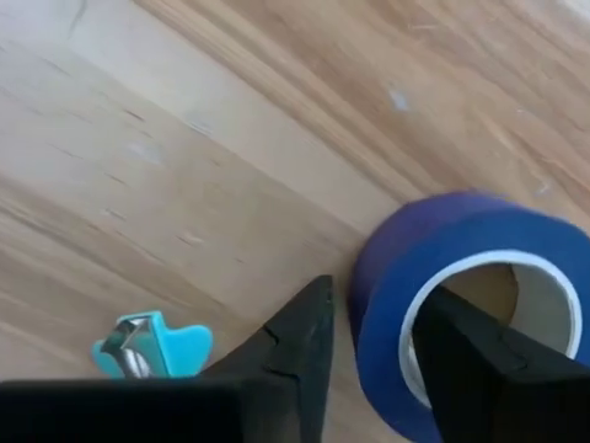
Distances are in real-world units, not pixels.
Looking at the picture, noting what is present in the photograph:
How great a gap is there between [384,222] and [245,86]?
0.05m

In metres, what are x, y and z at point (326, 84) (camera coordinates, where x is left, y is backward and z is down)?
(-0.008, -0.100, -0.034)

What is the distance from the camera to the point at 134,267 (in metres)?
0.11

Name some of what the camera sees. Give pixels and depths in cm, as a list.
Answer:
- teal staple remover (154, 348): 11.4 cm
- dark blue tape roll (552, 265): 8.1 cm

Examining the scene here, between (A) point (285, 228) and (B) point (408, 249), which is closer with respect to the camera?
(B) point (408, 249)

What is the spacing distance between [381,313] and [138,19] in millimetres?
89

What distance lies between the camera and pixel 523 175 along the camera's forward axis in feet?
0.34

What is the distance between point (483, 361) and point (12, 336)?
121 millimetres

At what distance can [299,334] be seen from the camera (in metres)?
0.07

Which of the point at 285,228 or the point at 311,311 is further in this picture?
the point at 285,228

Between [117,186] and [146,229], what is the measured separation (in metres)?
0.01

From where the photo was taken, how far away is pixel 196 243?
11.0 centimetres

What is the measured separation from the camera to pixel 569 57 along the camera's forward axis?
0.10 metres

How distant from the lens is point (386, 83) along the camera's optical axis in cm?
9.9

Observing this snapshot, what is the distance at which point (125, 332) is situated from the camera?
4.54 inches

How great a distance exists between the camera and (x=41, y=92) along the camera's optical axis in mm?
104

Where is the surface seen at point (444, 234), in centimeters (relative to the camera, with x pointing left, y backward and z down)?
(-3.1, -7.9, 0.3)
